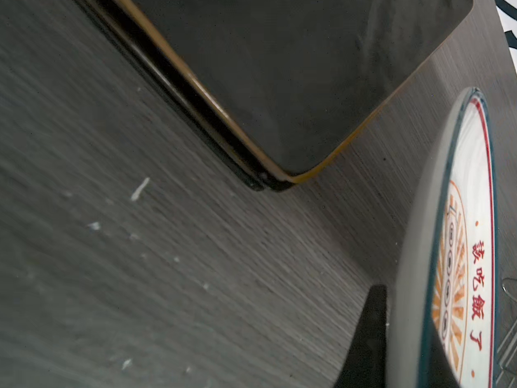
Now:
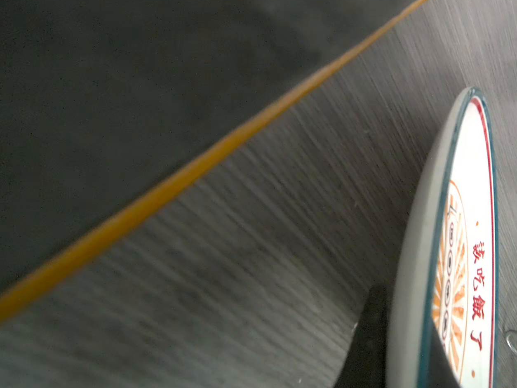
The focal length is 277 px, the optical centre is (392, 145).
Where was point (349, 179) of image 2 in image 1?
[389, 155]
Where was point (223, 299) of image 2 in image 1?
[336, 211]
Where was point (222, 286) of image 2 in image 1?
[335, 204]
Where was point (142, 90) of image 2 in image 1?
[343, 107]
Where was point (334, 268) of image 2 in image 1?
[384, 205]
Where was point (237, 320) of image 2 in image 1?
[341, 223]
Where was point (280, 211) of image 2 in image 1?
[357, 170]
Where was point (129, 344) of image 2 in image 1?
[304, 222]
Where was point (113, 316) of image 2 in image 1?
[299, 208]
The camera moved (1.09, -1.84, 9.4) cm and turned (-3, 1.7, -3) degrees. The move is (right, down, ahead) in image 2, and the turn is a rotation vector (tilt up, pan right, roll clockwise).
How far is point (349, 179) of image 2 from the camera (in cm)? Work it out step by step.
Match in image 1: (389, 155)
Lens distortion: small
Without the rotation = (389, 155) rotated by (3, -1.7, 3) degrees = (381, 140)
Shift in y = 140 - 179 = -39 px
Pixels from centre = 140 - 145 = -5 px
Depth = (focal length * move down - pixels from centre * move ahead) / shift = (277 * (-1.84) - (-5) * 9.4) / (-39) = (-509.68 - (-47)) / (-39) = -462.68 / (-39) = 11.9 cm
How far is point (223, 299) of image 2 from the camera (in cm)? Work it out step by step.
Match in image 1: (336, 211)
Lens distortion: small, but non-square pixels can throw off triangulation
Estimated depth ~ 9.1 cm
